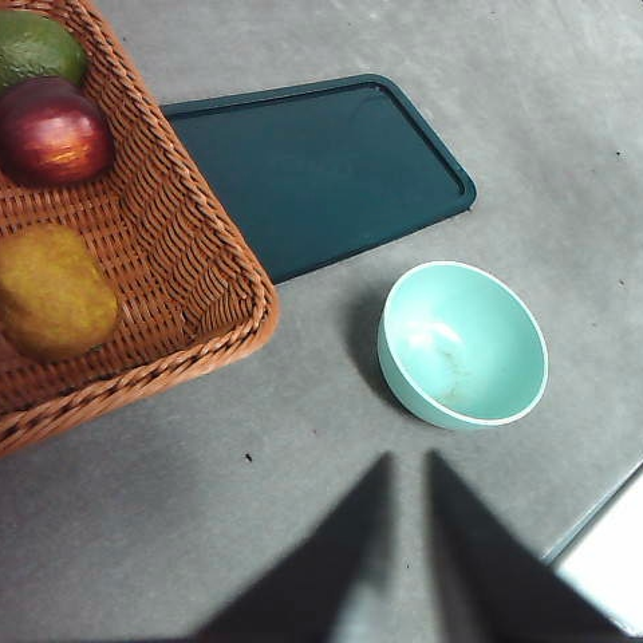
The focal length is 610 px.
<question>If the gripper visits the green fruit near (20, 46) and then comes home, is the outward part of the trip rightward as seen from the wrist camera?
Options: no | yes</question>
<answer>no</answer>
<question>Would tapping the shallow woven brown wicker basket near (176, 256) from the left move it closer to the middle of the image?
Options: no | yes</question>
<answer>yes</answer>
